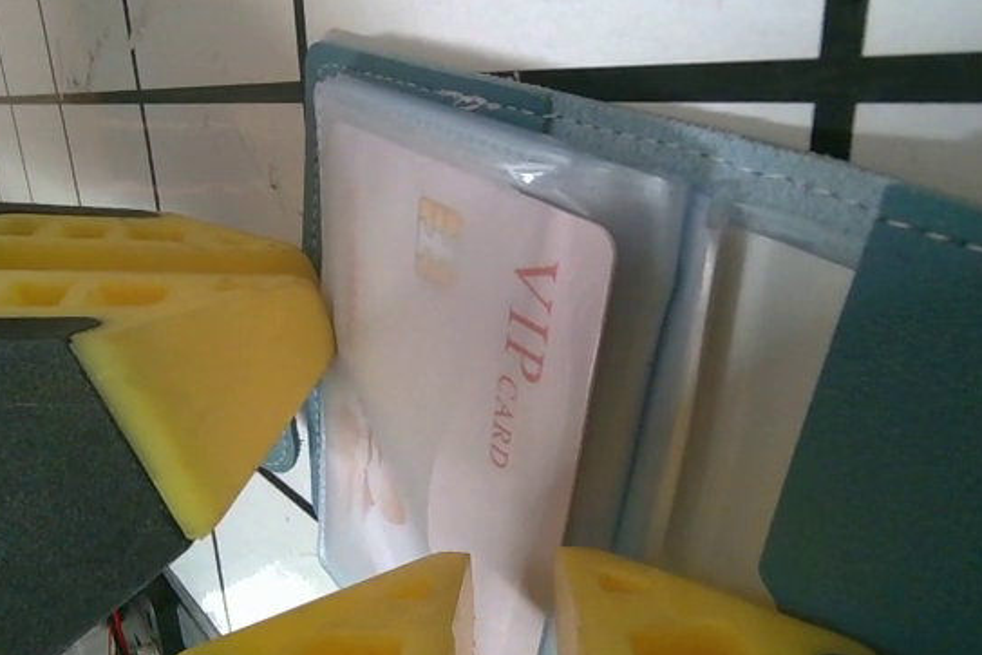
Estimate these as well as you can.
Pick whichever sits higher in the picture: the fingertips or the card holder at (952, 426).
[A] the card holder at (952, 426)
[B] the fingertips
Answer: [A]
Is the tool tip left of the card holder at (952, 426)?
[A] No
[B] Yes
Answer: [B]
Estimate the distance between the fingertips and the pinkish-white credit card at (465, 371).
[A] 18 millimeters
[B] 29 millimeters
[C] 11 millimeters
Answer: [B]
